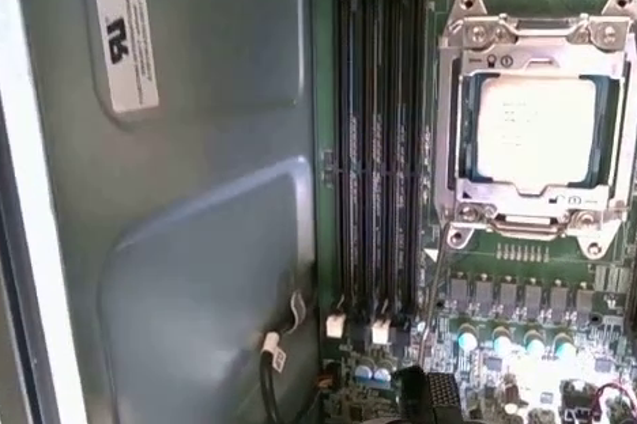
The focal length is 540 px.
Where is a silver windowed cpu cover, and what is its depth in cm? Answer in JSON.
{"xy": [538, 34], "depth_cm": 19.6}
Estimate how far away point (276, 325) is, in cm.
22.1
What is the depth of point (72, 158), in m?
0.106
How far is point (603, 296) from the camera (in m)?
0.224
